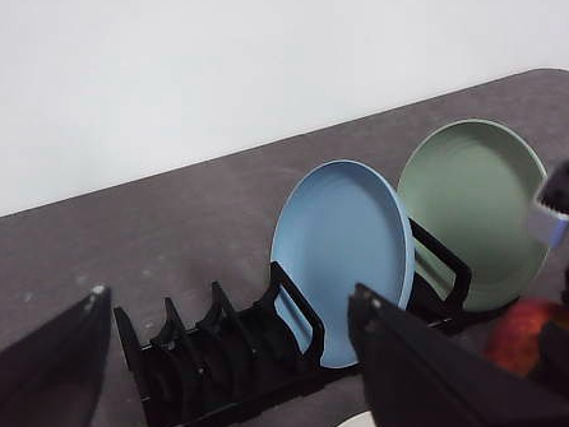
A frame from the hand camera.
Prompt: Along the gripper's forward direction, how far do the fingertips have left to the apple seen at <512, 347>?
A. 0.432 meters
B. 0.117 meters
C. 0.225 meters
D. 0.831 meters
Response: C. 0.225 meters

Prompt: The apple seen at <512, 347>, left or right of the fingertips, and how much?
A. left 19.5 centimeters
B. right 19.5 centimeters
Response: B. right 19.5 centimeters

